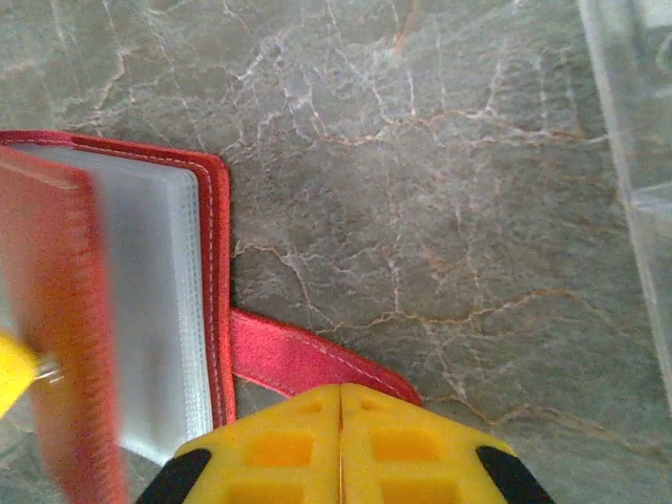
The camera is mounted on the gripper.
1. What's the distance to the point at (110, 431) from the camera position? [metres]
Roughly 0.094 m.
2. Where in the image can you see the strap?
(306, 362)
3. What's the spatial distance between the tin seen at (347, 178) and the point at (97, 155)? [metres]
No tin in view, so I can't say.
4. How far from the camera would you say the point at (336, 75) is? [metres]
The depth is 0.083 m.
